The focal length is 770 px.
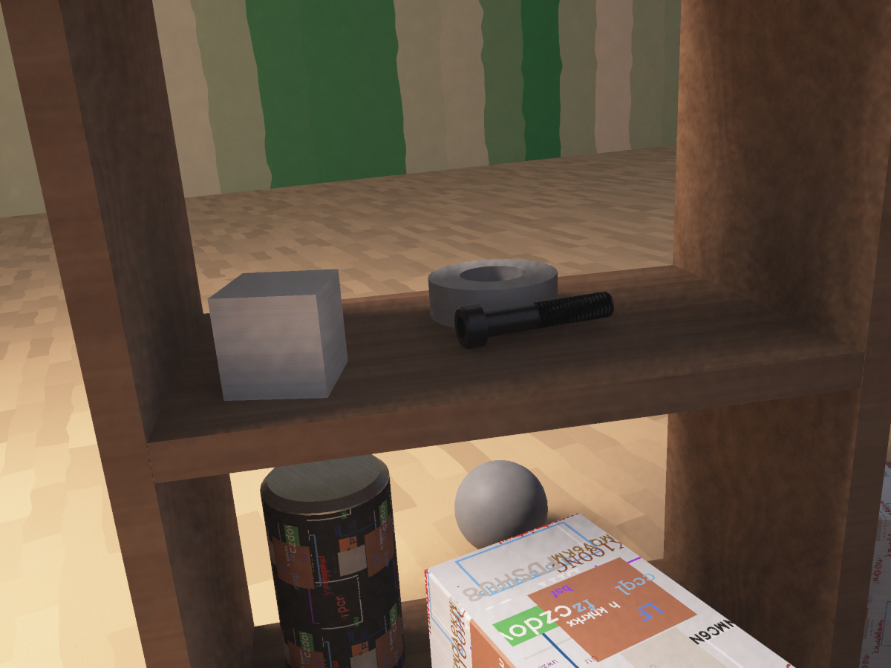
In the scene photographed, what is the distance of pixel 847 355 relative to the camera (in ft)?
0.97

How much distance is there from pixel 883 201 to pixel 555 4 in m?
3.14

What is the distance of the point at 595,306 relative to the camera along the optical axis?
1.109ft

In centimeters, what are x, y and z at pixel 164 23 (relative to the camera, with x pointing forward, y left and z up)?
(255.9, 93.8, 103.7)

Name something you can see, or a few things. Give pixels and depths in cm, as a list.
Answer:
- ball [499,503]: 51.6 cm
- bolt [527,317]: 32.8 cm

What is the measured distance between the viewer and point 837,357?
295mm

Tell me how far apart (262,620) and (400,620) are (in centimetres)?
12.9

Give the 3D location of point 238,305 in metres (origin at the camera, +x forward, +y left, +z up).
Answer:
(0.275, 0.074, 0.010)

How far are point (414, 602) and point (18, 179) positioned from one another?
8.311 feet

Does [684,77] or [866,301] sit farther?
[684,77]

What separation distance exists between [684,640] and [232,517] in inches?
11.36

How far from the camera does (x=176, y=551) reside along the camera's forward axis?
0.28m

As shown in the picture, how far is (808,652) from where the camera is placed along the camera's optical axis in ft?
1.17

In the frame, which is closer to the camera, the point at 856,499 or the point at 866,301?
the point at 866,301

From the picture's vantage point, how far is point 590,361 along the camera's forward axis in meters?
0.30

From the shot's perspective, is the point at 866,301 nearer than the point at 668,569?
Yes

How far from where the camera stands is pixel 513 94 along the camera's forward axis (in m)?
3.15

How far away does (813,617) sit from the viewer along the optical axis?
35.0 cm
